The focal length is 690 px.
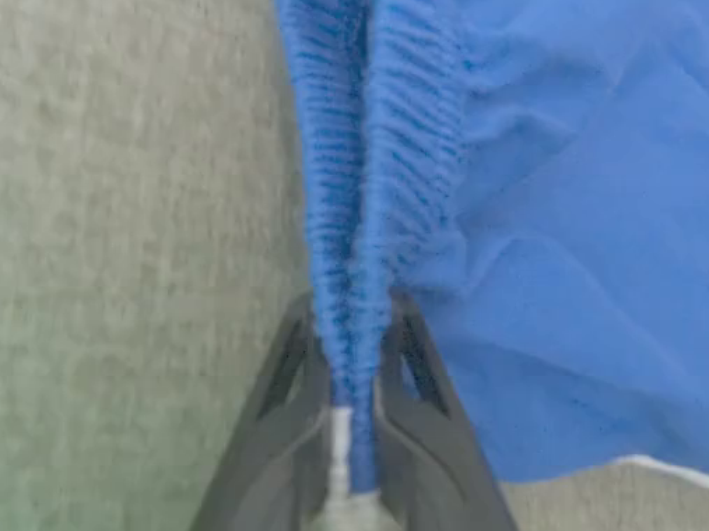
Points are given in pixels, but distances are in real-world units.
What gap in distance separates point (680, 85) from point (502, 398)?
11.3cm

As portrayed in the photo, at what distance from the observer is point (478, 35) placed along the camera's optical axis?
0.446ft

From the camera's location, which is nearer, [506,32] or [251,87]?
[251,87]

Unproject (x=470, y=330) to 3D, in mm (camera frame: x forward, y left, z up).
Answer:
(128, -21, -12)

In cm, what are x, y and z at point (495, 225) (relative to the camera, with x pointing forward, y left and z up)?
(14.2, -2.9, 0.8)

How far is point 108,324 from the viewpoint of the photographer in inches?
3.91

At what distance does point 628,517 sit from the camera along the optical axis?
163 millimetres

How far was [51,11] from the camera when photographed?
101 mm

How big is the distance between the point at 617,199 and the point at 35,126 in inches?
5.01

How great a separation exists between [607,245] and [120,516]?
4.55 inches

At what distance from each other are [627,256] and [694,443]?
0.045 m

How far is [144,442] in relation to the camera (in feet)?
0.328

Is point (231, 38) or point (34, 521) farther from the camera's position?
point (231, 38)

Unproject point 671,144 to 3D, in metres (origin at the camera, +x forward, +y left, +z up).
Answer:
(0.179, -0.085, 0.032)

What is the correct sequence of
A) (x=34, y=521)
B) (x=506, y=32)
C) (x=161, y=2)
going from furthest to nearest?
(x=506, y=32)
(x=161, y=2)
(x=34, y=521)

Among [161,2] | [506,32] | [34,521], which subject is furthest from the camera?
[506,32]

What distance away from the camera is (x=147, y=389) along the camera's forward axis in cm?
10.1

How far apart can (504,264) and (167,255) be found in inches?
2.61

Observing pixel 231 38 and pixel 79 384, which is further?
pixel 231 38

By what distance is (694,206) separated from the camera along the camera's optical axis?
177 mm

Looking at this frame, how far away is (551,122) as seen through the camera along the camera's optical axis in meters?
0.146

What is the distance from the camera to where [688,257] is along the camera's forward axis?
0.171m
